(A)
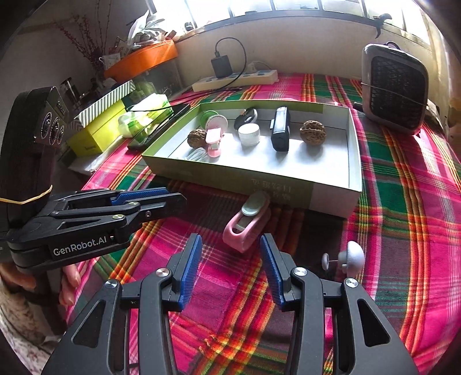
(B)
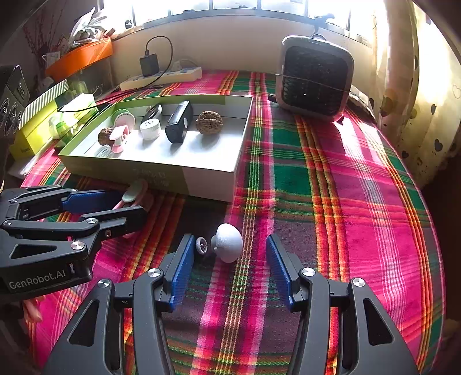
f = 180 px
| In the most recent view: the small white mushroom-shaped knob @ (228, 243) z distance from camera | 10.2 centimetres |
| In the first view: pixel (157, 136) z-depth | 31.0 centimetres |
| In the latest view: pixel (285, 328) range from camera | 8.5 centimetres |
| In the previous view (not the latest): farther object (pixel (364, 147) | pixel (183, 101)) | pixel (183, 101) |
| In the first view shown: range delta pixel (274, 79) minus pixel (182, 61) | -13.5 centimetres |
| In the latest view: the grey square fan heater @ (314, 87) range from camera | 19.9 centimetres |
